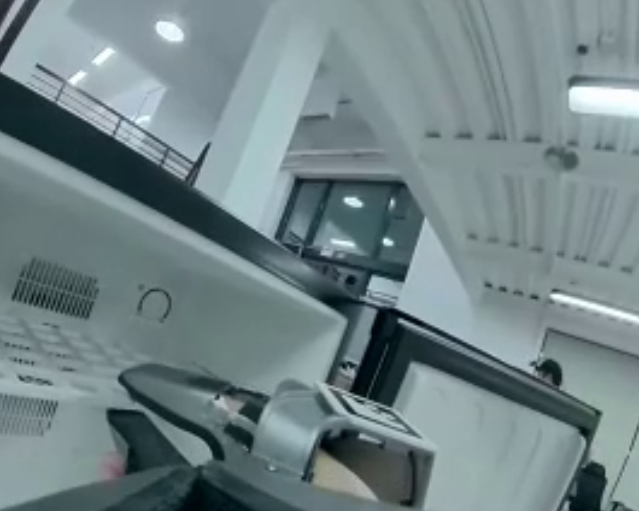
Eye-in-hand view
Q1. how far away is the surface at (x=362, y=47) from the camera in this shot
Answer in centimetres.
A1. It's about 205.7 cm away.

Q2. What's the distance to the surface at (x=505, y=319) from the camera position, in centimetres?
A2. Maybe 570.1 cm.

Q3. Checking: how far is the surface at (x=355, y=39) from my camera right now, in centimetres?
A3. The camera is 198.7 cm from the surface at (x=355, y=39).

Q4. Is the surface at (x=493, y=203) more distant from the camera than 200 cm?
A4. Yes.

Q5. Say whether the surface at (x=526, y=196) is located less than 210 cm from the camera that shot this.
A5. No.

